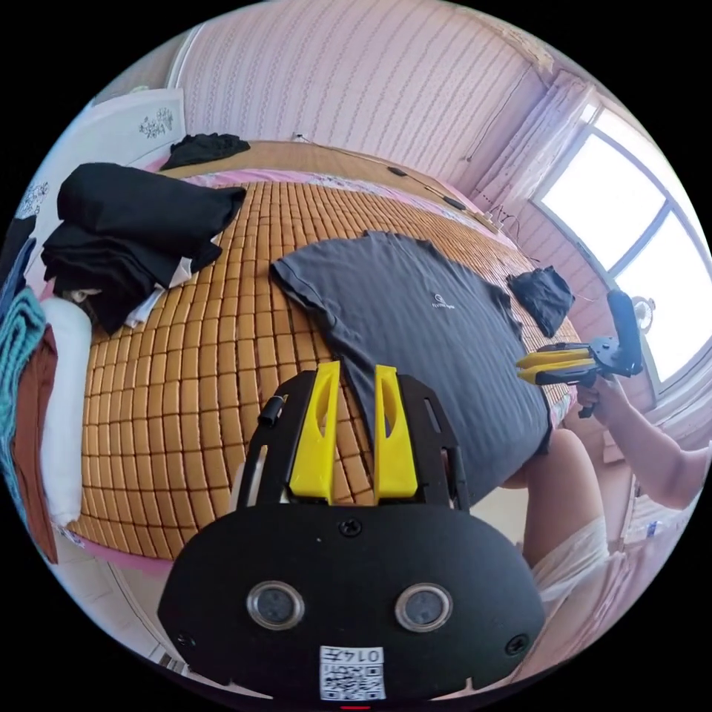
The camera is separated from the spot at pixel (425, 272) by 510 mm.
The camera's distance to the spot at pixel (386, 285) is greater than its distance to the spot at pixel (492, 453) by 104 mm.
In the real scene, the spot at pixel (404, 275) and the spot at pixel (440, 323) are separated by 147 mm, point to point.
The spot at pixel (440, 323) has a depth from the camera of 421 mm.
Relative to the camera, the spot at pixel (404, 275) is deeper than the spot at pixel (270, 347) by 184 mm.
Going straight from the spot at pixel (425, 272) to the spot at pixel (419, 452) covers 538 mm.
